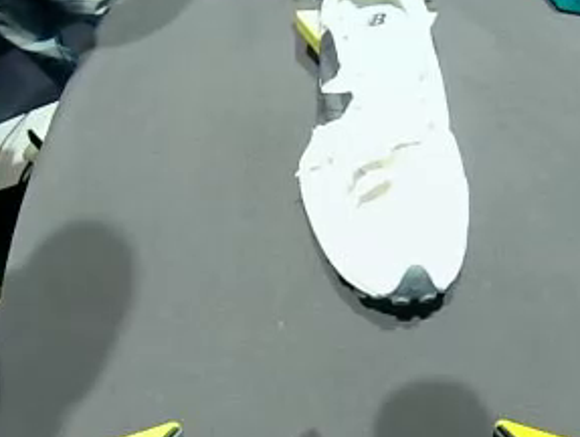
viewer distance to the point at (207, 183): 34 cm
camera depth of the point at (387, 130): 24 cm
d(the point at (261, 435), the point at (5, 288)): 27 cm
